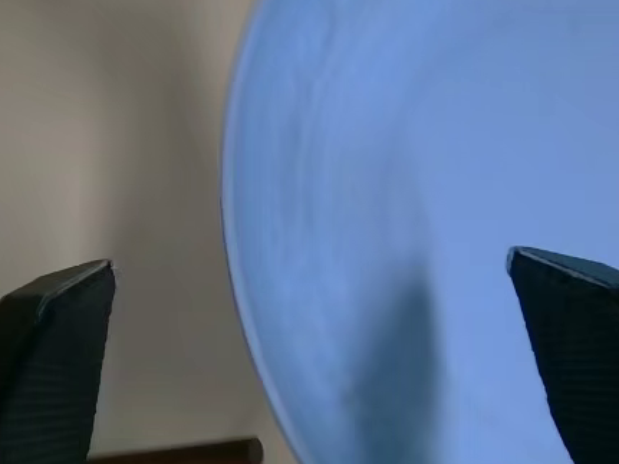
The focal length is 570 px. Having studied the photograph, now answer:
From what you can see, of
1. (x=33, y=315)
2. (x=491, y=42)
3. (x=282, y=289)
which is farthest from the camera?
(x=491, y=42)

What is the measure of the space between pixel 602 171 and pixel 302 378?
0.10 meters

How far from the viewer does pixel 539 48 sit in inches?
5.79

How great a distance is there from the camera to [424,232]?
125mm

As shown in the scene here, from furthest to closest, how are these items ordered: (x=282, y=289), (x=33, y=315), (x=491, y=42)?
(x=491, y=42), (x=282, y=289), (x=33, y=315)

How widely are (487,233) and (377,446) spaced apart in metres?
0.05

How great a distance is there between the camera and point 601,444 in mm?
80

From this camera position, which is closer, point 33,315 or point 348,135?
point 33,315

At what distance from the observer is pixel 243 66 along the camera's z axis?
0.340 feet

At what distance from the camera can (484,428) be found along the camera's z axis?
0.12 metres

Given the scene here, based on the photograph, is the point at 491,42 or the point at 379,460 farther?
the point at 491,42

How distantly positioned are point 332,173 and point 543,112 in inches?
2.39

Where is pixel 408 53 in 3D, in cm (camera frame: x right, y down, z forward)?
(2.2, -4.1, 13.3)

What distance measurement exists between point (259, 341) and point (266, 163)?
3.4 centimetres

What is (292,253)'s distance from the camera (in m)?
0.11

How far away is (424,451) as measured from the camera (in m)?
0.11

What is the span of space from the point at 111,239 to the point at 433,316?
160 mm

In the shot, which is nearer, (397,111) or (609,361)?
(609,361)

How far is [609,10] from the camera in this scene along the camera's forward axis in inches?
6.08

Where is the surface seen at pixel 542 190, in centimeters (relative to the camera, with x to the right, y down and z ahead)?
(5.4, -1.0, 13.8)

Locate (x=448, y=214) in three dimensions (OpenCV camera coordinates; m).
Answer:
(0.030, -0.004, 0.129)

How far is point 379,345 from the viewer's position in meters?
0.11
